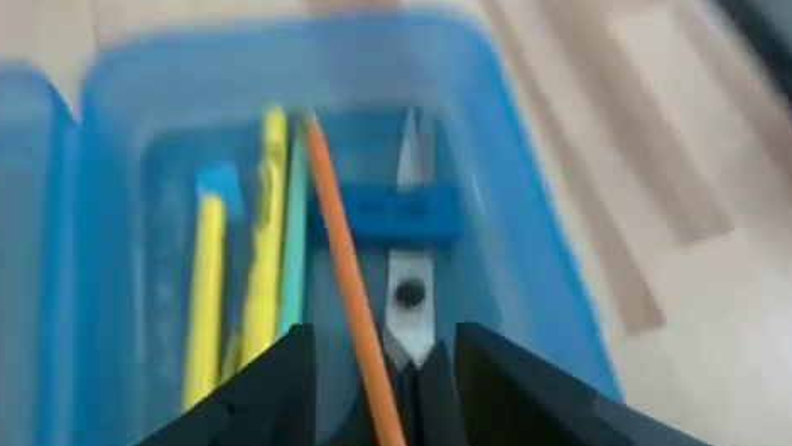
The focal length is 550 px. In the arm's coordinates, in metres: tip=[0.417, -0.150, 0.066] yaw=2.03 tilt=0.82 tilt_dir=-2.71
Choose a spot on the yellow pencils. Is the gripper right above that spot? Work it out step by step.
Yellow pencils: pixel (205, 289)
Spot straight below the gripper: (361, 411)
Offset right in the picture ~ -0.051 m
Offset up in the picture ~ 0.037 m
Picture right, in the arm's axes = (cos(yaw), sin(yaw)) = (cos(2.03), sin(2.03)) = (-0.443, 0.896)
Picture up, in the arm's axes = (-sin(yaw), cos(yaw)) = (-0.896, -0.443)
Move = offset right * picture right + offset up * picture up = -0.051 * (-0.443, 0.896) + 0.037 * (-0.896, -0.443) = (-0.011, -0.062) m
Target = tip + move = (0.417, -0.150) + (-0.011, -0.062) = (0.406, -0.212) m
Distance to move = sqrt((-0.011)**2 + (-0.062)**2) = 0.063 m
Lined up (within 0.02 m)? 0.063 >= 0.02, so no
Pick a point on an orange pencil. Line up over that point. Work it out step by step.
Orange pencil: pixel (355, 310)
Spot straight below the gripper: (361, 411)
Offset right in the picture ~ -0.002 m
Offset up in the picture ~ 0.028 m
Picture right, in the arm's axes = (cos(yaw), sin(yaw)) = (cos(2.03), sin(2.03)) = (-0.443, 0.896)
Picture up, in the arm's axes = (-sin(yaw), cos(yaw)) = (-0.896, -0.443)
Move = offset right * picture right + offset up * picture up = -0.002 * (-0.443, 0.896) + 0.028 * (-0.896, -0.443) = (-0.024, -0.014) m
Target = tip + move = (0.417, -0.150) + (-0.024, -0.014) = (0.393, -0.164) m
Distance to move = sqrt((-0.024)**2 + (-0.014)**2) = 0.028 m
Lined up before the move (within 0.02 m)? 0.028 >= 0.02, so no
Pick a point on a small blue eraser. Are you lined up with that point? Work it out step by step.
Small blue eraser: pixel (399, 212)
Spot straight below the gripper: (361, 411)
Offset right in the picture ~ 0.014 m
Offset up in the picture ~ 0.068 m
Picture right, in the arm's axes = (cos(yaw), sin(yaw)) = (cos(2.03), sin(2.03)) = (-0.443, 0.896)
Picture up, in the arm's axes = (-sin(yaw), cos(yaw)) = (-0.896, -0.443)
Move = offset right * picture right + offset up * picture up = 0.014 * (-0.443, 0.896) + 0.068 * (-0.896, -0.443) = (-0.067, -0.018) m
Target = tip + move = (0.417, -0.150) + (-0.067, -0.018) = (0.350, -0.168) m
Distance to move = sqrt((-0.067)**2 + (-0.018)**2) = 0.069 m
Lined up (within 0.02 m)? 0.069 >= 0.02, so no
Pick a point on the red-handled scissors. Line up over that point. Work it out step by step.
Red-handled scissors: pixel (406, 282)
Spot straight below the gripper: (361, 411)
Offset right in the picture ~ 0.015 m
Offset up in the picture ~ 0.043 m
Picture right, in the arm's axes = (cos(yaw), sin(yaw)) = (cos(2.03), sin(2.03)) = (-0.443, 0.896)
Picture up, in the arm's axes = (-sin(yaw), cos(yaw)) = (-0.896, -0.443)
Move = offset right * picture right + offset up * picture up = 0.015 * (-0.443, 0.896) + 0.043 * (-0.896, -0.443) = (-0.045, -0.006) m
Target = tip + move = (0.417, -0.150) + (-0.045, -0.006) = (0.372, -0.156) m
Distance to move = sqrt((-0.045)**2 + (-0.006)**2) = 0.045 m
Lined up before the move (within 0.02 m)? 0.045 >= 0.02, so no
